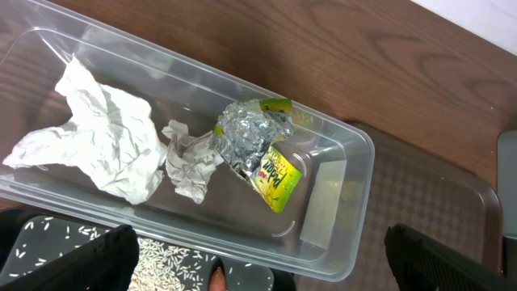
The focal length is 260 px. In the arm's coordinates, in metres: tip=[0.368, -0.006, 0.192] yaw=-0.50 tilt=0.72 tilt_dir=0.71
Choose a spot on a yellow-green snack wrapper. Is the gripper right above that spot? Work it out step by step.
Yellow-green snack wrapper: pixel (275, 177)
Where the gripper would land: (203, 212)
Offset right in the image ≈ 0.076 m
Offset up in the image ≈ 0.039 m
Image right, in the arm's axes = (cos(yaw), sin(yaw)) = (cos(-0.50), sin(-0.50)) = (0.878, -0.479)
Image up, in the arm's axes = (-sin(yaw), cos(yaw)) = (0.479, 0.878)
Move = offset right · image right + offset up · image up = 0.076 · (0.878, -0.479) + 0.039 · (0.479, 0.878) = (0.085, -0.002) m
Goal = tip + move = (0.368, -0.006) + (0.085, -0.002) = (0.453, -0.008) m
Distance to move = √(0.085² + (-0.002)²) = 0.085 m
Lined up (within 0.02 m)? 0.085 ≥ 0.02, so no
